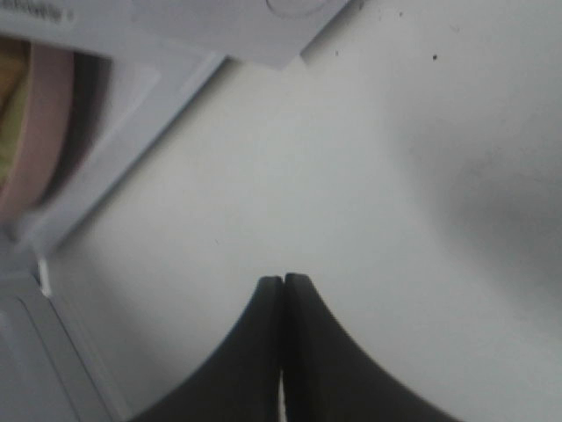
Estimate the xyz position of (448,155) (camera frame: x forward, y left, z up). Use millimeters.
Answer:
(181, -69, 16)

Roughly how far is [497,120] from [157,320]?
24.8 cm

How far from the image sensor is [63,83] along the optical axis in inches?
10.15

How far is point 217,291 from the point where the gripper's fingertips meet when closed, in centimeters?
15.8

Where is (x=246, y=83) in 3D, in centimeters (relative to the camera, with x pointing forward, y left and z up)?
(25.6, 2.0, 6.4)

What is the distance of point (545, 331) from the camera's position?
0.521ft

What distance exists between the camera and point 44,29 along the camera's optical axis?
0.148m

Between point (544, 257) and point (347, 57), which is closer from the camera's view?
point (544, 257)

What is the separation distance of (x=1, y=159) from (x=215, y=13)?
21.6 cm

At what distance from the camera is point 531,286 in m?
0.162

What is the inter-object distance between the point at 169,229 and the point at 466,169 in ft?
0.650

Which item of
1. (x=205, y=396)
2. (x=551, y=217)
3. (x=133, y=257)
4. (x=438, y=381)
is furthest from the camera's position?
(x=133, y=257)

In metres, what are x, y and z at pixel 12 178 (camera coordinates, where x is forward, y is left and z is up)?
(0.257, 0.155, 0.009)

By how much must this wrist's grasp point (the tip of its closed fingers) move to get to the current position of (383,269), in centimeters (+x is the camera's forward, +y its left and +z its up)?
(7.9, -4.6, -0.3)

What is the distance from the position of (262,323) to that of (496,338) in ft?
0.396

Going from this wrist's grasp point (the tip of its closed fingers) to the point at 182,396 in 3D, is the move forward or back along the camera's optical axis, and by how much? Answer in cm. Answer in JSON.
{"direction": "back", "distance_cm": 5.5}

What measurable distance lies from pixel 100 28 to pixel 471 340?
0.182m

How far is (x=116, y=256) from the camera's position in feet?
1.121

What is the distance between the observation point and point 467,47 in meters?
0.177

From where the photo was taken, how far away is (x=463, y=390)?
0.581 ft

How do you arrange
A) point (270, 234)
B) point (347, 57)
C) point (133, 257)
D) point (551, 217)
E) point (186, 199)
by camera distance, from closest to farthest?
point (551, 217)
point (347, 57)
point (270, 234)
point (186, 199)
point (133, 257)

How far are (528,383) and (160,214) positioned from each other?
23.4 centimetres

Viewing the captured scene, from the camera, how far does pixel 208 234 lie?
277 millimetres

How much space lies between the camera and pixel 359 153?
20.8 centimetres

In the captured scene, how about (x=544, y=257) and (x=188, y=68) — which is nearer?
(x=544, y=257)

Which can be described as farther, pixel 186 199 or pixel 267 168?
pixel 186 199

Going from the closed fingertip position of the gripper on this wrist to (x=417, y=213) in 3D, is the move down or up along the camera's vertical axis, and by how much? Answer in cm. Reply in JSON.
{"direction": "up", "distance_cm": 2.3}
